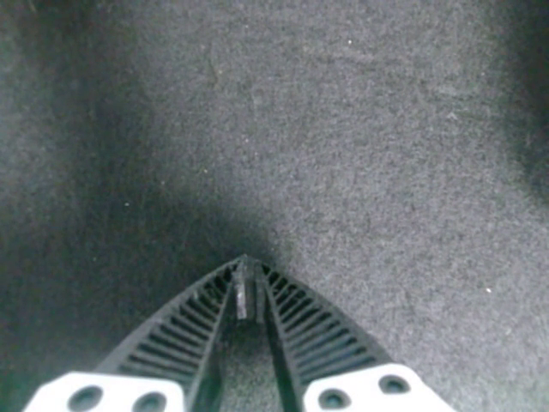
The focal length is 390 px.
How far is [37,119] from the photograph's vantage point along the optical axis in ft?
0.445

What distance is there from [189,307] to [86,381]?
0.097 ft

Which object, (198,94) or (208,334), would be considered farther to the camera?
(198,94)

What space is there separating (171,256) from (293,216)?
4.3 centimetres

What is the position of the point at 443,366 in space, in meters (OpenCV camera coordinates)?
(0.058, 0.056, 0.131)

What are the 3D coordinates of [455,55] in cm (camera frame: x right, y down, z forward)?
(7.0, -5.4, 14.7)

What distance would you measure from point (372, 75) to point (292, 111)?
0.107ft

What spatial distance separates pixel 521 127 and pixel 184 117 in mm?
121

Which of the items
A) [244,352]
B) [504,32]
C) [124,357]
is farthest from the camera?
[504,32]

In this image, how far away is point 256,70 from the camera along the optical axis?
0.140 m

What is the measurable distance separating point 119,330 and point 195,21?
10.9 cm

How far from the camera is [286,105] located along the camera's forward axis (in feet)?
0.458

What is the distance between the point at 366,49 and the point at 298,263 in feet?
0.268

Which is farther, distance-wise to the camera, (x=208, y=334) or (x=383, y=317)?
(x=383, y=317)

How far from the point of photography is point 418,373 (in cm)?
13.0

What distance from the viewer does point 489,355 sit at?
132mm

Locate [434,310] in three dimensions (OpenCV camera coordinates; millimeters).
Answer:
(56, 37, 133)

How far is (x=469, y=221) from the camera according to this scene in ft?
0.447

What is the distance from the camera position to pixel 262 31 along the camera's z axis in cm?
14.1

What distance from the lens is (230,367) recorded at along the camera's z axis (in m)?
0.121

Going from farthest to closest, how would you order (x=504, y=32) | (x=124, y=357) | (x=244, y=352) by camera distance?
(x=504, y=32) → (x=244, y=352) → (x=124, y=357)

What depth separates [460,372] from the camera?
13.1 cm

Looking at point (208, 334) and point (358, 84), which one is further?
point (358, 84)
